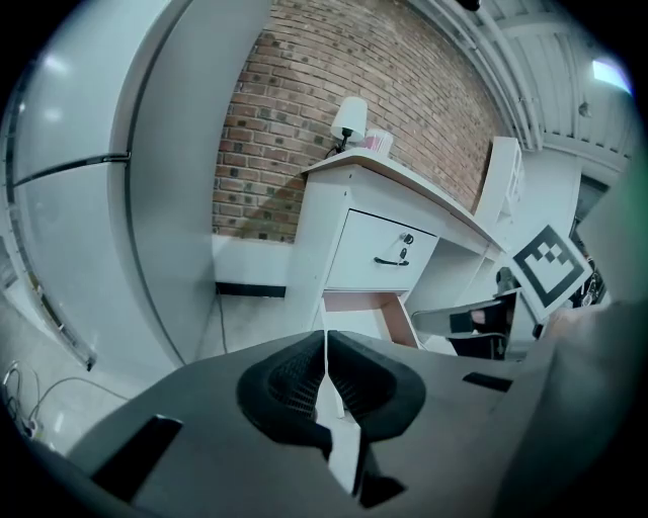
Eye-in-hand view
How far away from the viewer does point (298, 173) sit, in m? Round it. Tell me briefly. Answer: About 0.73 m.
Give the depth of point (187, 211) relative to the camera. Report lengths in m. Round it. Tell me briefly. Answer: The camera is 0.39 m from point (187, 211).
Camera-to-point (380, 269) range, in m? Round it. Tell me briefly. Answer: It's 0.39 m away.
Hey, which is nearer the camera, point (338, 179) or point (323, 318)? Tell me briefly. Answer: The nearer one is point (338, 179).
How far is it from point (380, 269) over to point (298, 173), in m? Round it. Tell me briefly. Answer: Just about 0.64 m.
